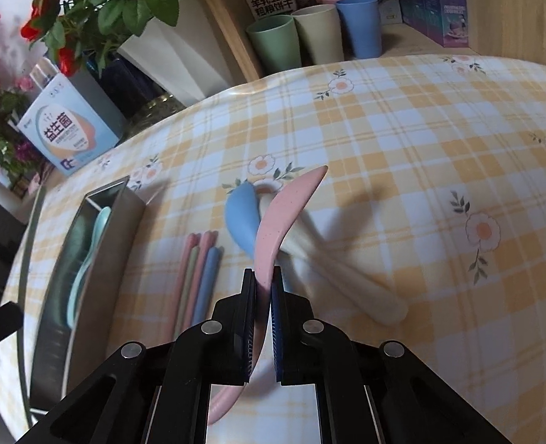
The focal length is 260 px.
Measured point to point, the surface at x=238, y=415 and the surface at x=158, y=62 are 40 cm apart.
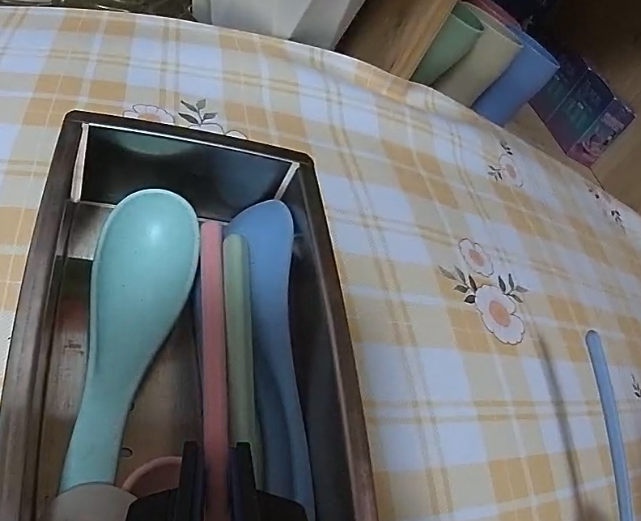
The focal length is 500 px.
Measured point to point, the surface at x=256, y=233 and the surface at x=314, y=292 are 3 cm apart.
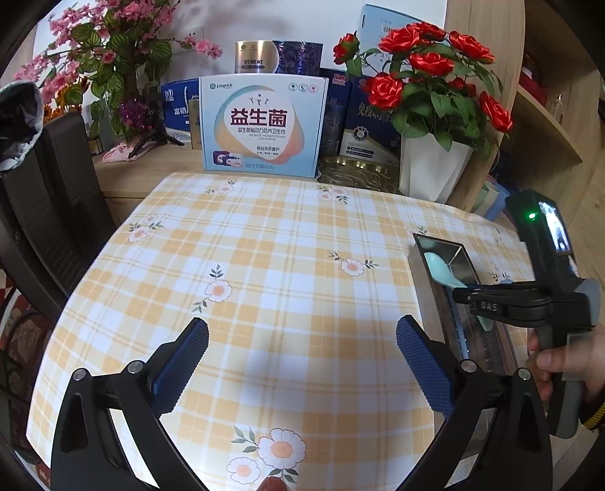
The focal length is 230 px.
Measured point to point, the surface at x=207, y=71 and the surface at x=315, y=287 are 78 cm apart.
